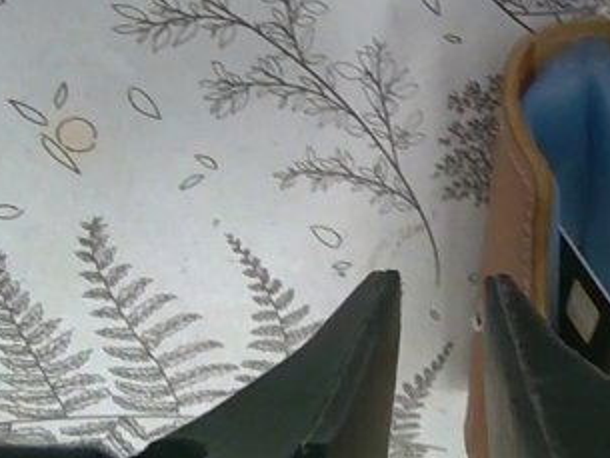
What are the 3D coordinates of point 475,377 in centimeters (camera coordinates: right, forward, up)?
(4.5, 22.3, -3.9)

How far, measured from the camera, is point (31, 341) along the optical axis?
197 mm

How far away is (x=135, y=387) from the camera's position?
8.24 inches

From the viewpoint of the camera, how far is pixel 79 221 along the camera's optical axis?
0.611ft

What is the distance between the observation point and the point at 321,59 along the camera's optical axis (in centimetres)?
18.1

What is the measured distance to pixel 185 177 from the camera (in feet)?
0.613

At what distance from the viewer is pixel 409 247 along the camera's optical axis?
0.209 meters

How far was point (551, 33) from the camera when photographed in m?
0.178

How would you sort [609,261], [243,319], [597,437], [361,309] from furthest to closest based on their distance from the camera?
[243,319], [609,261], [361,309], [597,437]

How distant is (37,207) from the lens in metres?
0.183

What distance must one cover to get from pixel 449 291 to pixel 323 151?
0.054m

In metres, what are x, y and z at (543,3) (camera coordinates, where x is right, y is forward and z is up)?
(0.053, 0.185, 0.051)

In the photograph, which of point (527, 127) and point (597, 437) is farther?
point (527, 127)

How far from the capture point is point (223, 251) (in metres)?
0.197

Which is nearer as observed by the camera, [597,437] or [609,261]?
[597,437]

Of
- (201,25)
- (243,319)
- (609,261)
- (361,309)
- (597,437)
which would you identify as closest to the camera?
(597,437)

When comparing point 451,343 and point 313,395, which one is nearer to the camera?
point 313,395

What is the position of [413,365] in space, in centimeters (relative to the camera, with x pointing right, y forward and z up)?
(2.9, 22.6, -3.6)

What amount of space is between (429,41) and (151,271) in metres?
0.078

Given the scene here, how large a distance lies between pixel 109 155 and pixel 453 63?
7.5 cm

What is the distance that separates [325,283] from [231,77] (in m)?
0.056

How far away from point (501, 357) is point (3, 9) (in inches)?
4.30

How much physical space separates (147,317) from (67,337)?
0.017 metres
